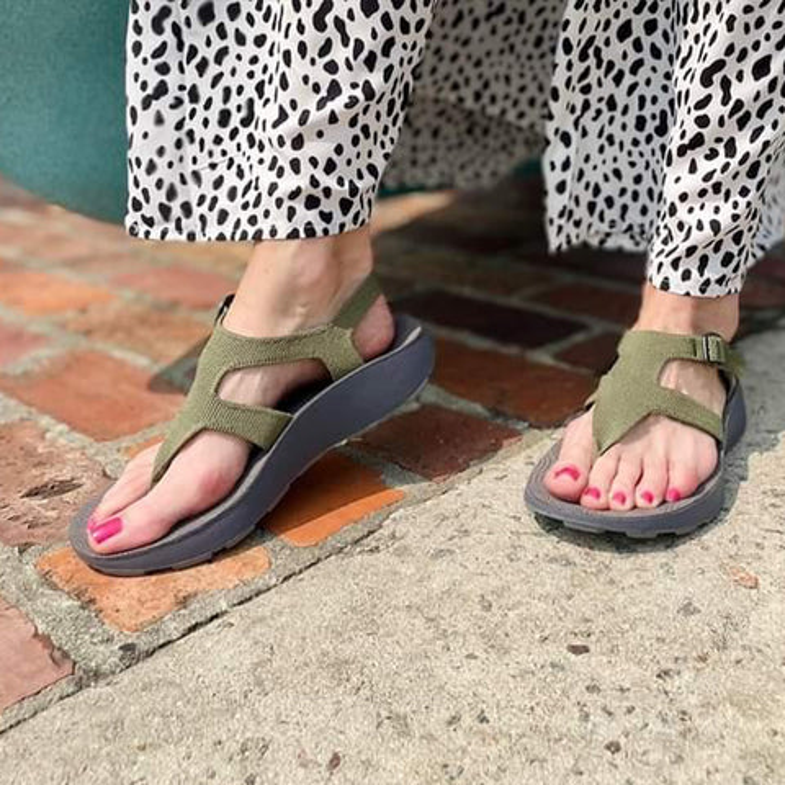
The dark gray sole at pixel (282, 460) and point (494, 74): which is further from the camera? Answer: point (494, 74)
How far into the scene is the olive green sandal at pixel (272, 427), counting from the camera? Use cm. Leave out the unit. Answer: 93.5
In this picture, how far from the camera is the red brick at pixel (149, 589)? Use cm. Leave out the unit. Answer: 88.6
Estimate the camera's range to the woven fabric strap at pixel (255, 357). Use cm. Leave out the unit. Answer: 94.1
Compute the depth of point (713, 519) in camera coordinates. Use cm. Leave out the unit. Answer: 92.9
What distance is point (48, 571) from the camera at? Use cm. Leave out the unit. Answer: 90.4
